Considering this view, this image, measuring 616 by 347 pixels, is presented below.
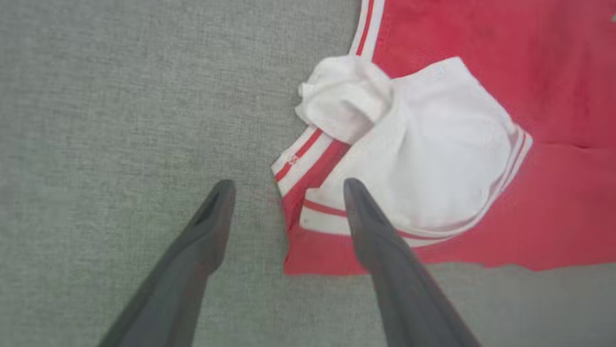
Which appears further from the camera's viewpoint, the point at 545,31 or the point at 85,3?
the point at 545,31

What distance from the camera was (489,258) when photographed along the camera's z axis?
7.35 inches

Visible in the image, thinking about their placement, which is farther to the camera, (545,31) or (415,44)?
(545,31)

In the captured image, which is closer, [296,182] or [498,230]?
[296,182]

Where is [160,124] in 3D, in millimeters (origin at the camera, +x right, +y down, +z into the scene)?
(-71, -23, 128)

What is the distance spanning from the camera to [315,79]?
143 mm

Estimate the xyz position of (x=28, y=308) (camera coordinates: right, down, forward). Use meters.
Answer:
(-0.120, 0.059, 0.110)

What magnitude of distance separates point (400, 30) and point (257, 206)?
0.140 m

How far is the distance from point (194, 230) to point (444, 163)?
12.4 centimetres

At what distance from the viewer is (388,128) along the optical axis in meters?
0.133

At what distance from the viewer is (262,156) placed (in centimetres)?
14.1

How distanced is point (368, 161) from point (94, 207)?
127mm

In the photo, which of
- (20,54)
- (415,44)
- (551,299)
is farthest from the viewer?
(551,299)

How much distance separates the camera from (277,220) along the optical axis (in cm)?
14.2

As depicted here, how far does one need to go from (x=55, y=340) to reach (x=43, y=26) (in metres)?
0.143

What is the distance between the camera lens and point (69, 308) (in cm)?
11.5

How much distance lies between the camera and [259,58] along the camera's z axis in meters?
0.145

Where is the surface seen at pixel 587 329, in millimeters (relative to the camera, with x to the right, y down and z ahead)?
(237, 133, 227)

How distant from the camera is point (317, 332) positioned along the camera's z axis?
0.150 m

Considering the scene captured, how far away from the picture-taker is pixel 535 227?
19.5 centimetres

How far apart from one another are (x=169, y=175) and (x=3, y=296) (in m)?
0.085

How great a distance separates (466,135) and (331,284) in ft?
0.361

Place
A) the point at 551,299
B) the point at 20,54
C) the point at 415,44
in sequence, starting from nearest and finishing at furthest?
the point at 20,54 → the point at 415,44 → the point at 551,299
